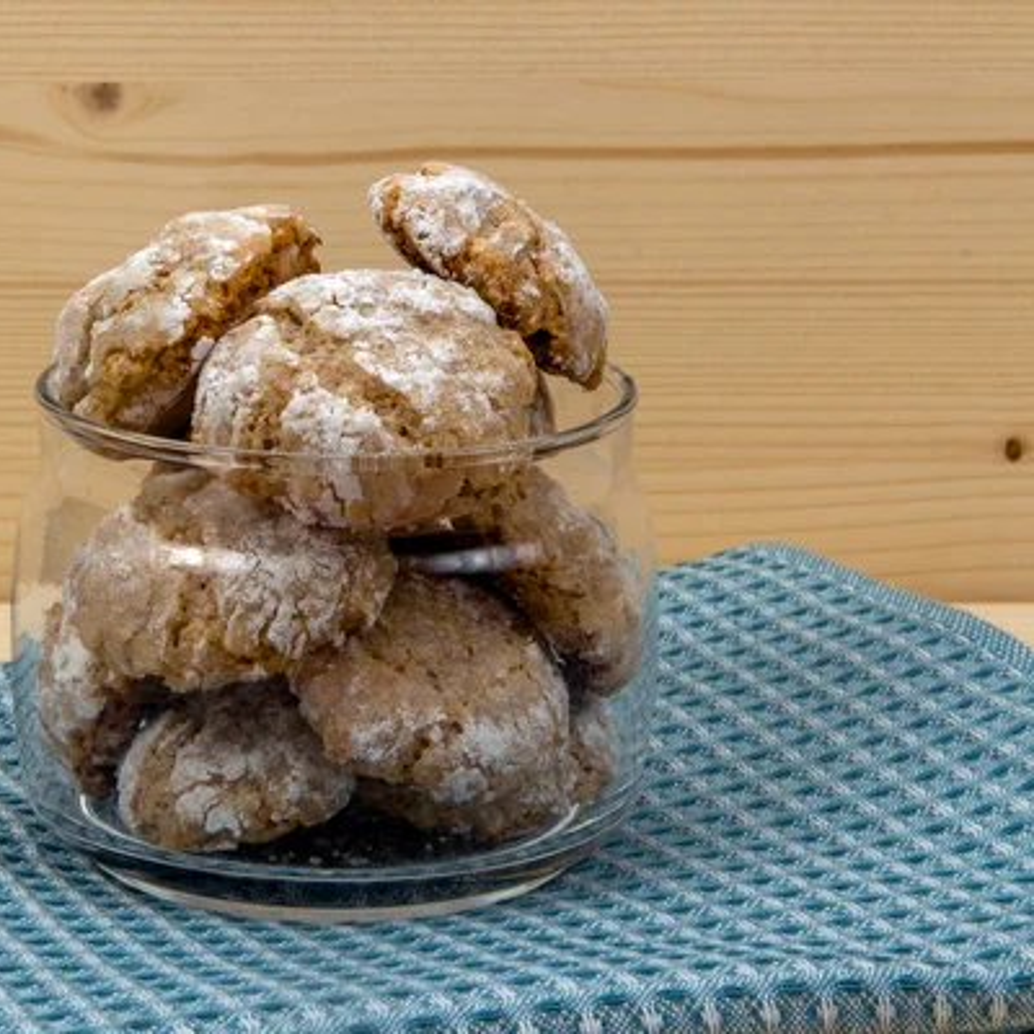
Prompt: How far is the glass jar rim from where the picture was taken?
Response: 50.8 cm.

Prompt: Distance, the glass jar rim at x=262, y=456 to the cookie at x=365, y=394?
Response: 1.7 cm.

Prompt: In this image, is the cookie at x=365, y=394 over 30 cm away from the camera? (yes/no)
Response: Yes.

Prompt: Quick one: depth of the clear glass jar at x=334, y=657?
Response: 51.6 cm.

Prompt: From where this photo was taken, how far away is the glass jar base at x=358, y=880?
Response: 52.7 cm.

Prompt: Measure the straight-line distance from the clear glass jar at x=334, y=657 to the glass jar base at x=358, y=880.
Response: 3.6 cm.

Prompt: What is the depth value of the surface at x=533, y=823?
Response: 53.9 cm.

